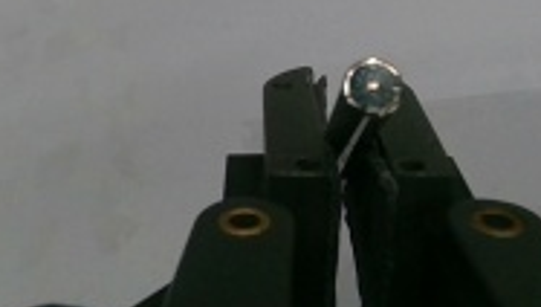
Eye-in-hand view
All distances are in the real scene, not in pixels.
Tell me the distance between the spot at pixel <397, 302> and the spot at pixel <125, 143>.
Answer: about 13.2 cm
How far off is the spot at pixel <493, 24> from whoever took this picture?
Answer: about 21.0 cm
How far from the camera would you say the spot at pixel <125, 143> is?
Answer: about 19.5 cm
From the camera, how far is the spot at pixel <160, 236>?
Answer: about 18.3 cm
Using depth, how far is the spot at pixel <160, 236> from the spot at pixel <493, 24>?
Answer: about 13.0 cm
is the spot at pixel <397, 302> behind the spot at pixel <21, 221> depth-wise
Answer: no
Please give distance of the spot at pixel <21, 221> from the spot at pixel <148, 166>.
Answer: about 4.0 cm
